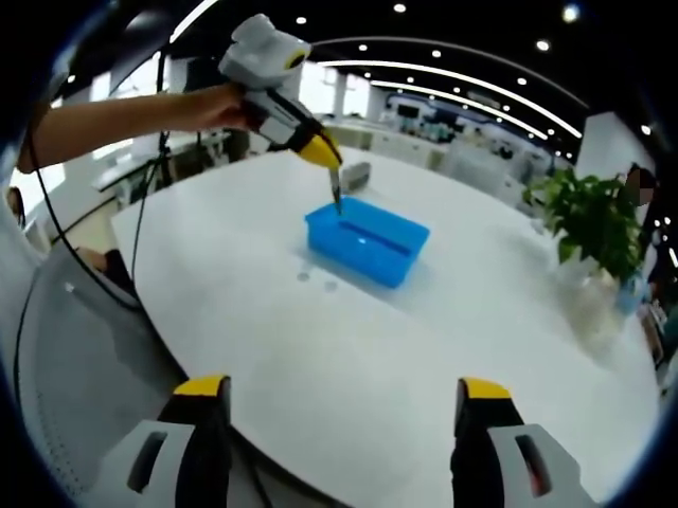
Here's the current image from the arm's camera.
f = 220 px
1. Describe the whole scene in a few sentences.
A blue plastic bin sits on a white table with a curved edge in a large, bright indoor space, and a leafy green plant stands on the right. A person's arm reaches in from the left, holding a white, black and yellow gripper device over the bin. Two gripper fingers with yellow tips show at the bottom of the view.
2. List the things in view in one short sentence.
In view are a white table, a blue bin, a handheld gripper device, a person's arm, a green plant, black cables, ceiling lights and two yellow-tipped gripper fingers.
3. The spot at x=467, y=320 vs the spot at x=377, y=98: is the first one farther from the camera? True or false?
false
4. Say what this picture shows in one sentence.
A wide-angle view shows a hand holding a white and yellow gripper device over a blue bin on a white table.
